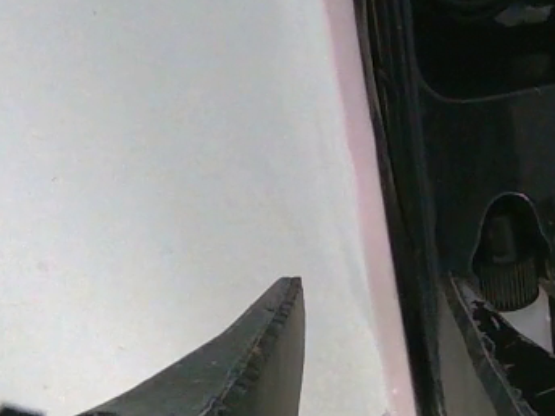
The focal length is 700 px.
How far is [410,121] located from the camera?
14.0cm

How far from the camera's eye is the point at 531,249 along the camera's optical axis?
0.152 meters

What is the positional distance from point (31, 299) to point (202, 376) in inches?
5.67

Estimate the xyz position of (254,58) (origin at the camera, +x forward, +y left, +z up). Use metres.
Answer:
(0.192, 0.006, 0.041)

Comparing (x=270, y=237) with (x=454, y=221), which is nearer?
(x=454, y=221)

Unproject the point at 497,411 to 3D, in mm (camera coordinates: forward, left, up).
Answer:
(75, -25, -23)

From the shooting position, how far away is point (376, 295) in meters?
0.153

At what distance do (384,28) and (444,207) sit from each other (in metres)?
0.041

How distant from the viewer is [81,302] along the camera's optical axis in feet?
0.724

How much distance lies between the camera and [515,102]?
140 millimetres

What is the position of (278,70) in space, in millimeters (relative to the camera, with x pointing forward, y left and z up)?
(193, -1, 38)

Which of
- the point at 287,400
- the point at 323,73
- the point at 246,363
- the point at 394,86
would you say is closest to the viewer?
the point at 246,363

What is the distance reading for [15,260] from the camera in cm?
21.6

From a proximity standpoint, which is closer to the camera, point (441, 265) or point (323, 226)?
point (441, 265)

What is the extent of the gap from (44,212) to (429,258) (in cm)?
11.6

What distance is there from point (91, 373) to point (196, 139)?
3.36 inches

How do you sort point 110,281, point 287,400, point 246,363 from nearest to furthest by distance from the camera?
point 246,363 < point 287,400 < point 110,281

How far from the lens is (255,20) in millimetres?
189

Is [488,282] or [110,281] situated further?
[110,281]

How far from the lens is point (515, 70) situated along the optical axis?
0.475 feet

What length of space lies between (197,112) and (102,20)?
34mm

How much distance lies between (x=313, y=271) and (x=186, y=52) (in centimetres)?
7.5

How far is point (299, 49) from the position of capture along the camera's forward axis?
0.627 feet
